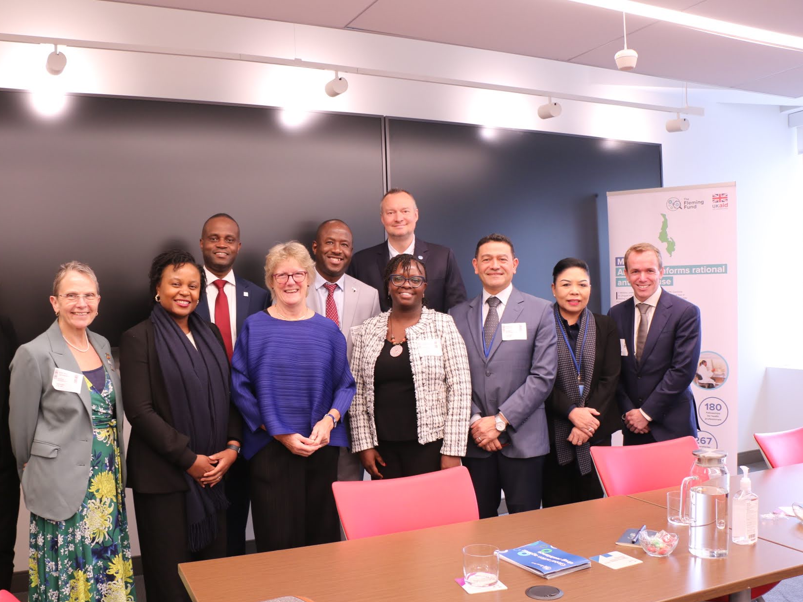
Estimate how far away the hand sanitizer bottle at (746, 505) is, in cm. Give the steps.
Endpoints: (745, 467), (744, 545)
Physical span ≈ 23.2 cm
Span in the image = √((745 - 744)² + (545 - 467)²) = 78 px
Focal length ≈ 680 px
Distance from the camera = focal length · physical span / span in the image = 680 · 23.2 / 78 = 202.3 cm
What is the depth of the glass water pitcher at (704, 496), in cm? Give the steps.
Endpoints: (706, 449), (703, 557)
Physical span ≈ 32.0 cm
Span in the image = √((706 - 703)² + (557 - 449)²) = 108 px
Distance from the camera = focal length · physical span / span in the image = 680 · 32.0 / 108 = 201.5 cm
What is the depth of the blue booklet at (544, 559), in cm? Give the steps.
Endpoints: (498, 553), (590, 565)
Physical span ≈ 25.9 cm
Span in the image = √((590 - 498)² + (565 - 553)²) = 93 px
Distance from the camera = focal length · physical span / span in the image = 680 · 25.9 / 93 = 189.4 cm
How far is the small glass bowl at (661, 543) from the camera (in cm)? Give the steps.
Endpoints: (638, 540), (678, 540)
Physical span ≈ 11.5 cm
Span in the image = 678 - 638 = 40 px
Distance from the camera = focal length · physical span / span in the image = 680 · 11.5 / 40 = 195.5 cm
